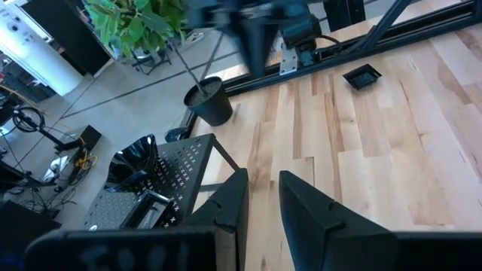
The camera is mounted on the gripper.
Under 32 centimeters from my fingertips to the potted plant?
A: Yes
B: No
B
